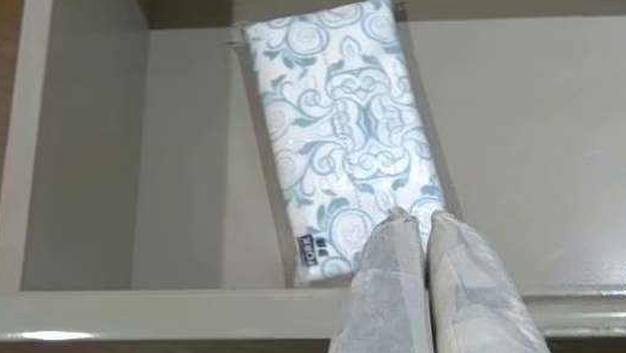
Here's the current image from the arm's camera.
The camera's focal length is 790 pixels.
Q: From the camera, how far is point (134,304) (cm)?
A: 32.2
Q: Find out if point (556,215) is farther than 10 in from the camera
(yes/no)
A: yes
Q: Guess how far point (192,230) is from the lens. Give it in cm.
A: 55.9
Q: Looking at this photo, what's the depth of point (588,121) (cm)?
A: 55.8
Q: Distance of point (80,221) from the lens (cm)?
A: 47.1
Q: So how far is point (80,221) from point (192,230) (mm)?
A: 104
